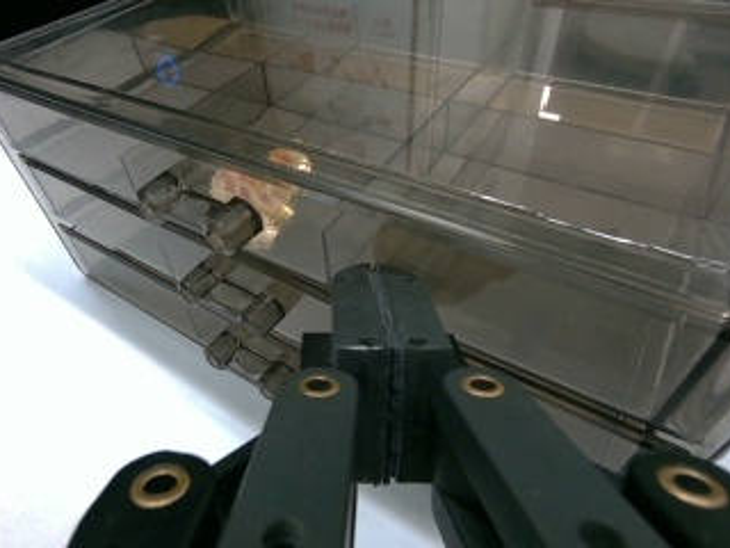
Ranking the drawer knobs seen at column 233, row 227 and the spot at column 74, row 101 by depth, the farther comes out as the spot at column 74, row 101.
Measured from the camera, the spot at column 612, row 300 is three inches away.
The spot at column 10, row 83 sits six inches from the camera.
The photo places the spot at column 176, row 243 at a depth of six inches.
